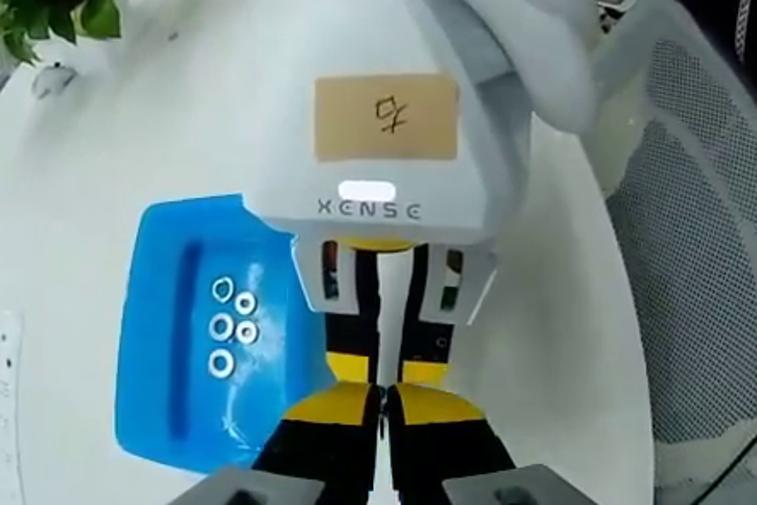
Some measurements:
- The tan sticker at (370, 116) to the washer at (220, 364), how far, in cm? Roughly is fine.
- The distance is about 22 cm.
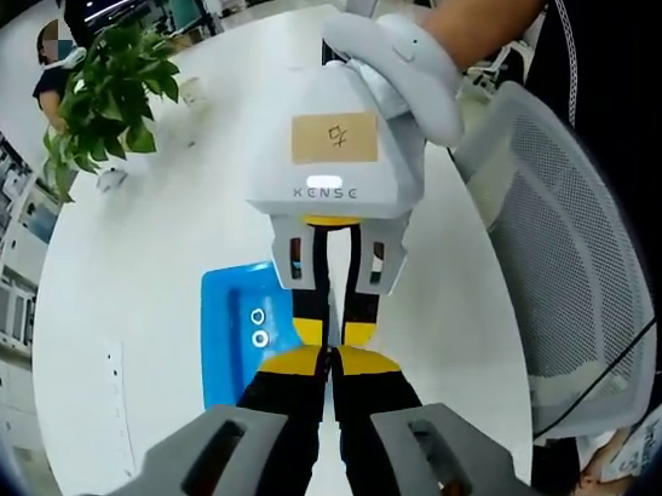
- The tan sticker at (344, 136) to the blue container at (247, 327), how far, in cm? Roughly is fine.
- The distance is about 27 cm.
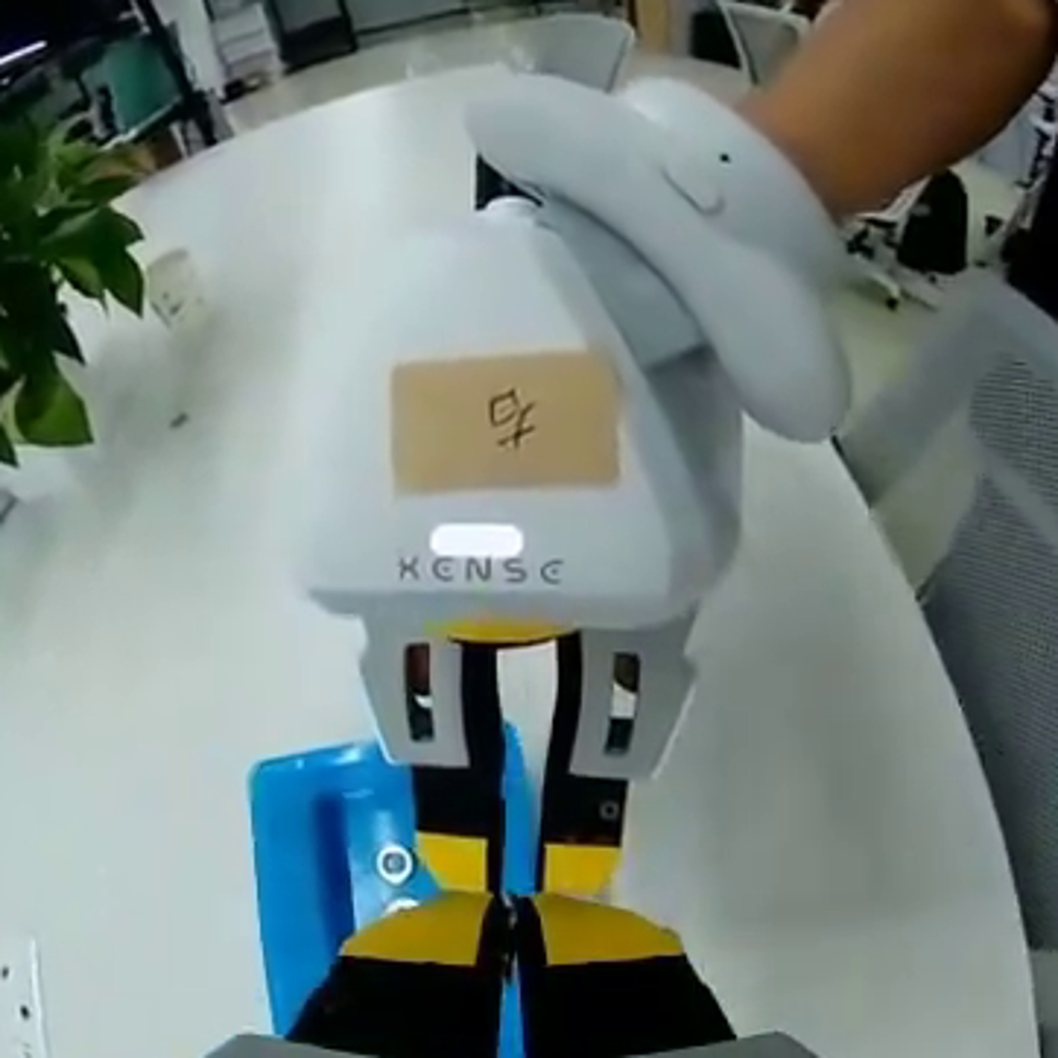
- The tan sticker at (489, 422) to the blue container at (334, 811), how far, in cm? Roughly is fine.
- The distance is about 27 cm.
